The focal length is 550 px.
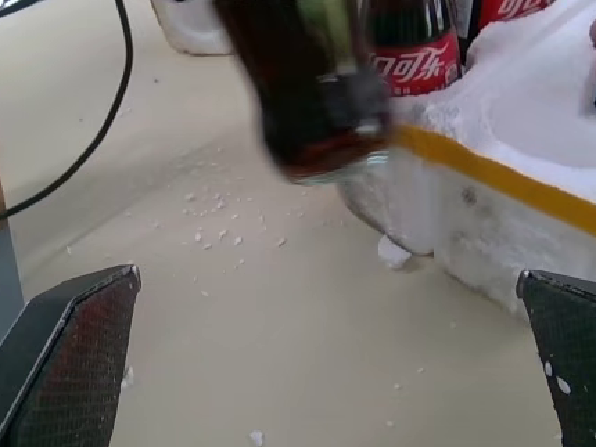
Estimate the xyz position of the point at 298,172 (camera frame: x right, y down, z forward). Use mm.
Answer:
(0, -21, 223)

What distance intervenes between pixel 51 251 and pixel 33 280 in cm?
2.8

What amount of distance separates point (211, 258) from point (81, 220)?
121 millimetres

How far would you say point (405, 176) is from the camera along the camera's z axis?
275 mm

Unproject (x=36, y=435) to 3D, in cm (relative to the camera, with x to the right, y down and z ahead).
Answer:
(-3.0, 2.4, 5.8)

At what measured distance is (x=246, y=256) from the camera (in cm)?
35.7

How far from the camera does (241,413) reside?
279 mm

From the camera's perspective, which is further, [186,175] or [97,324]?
[186,175]

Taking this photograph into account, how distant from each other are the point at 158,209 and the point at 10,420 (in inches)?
14.07

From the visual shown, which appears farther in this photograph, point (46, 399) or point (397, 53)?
point (397, 53)

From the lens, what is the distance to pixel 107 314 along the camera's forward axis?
82mm

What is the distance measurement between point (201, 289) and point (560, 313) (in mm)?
272

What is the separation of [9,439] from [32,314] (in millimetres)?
22

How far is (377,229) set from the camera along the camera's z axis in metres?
0.339

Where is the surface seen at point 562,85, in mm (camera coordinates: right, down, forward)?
(123, -65, 269)

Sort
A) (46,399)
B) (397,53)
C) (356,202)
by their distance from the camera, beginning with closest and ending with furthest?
(46,399), (397,53), (356,202)

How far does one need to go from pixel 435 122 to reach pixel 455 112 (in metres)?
0.011

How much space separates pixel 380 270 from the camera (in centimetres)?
33.2

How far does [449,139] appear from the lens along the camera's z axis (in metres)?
0.241

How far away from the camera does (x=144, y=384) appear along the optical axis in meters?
0.299

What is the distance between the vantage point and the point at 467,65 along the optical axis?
0.991 ft

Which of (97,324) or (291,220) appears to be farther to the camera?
(291,220)

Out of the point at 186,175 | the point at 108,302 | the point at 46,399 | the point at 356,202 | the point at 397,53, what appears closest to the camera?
the point at 46,399
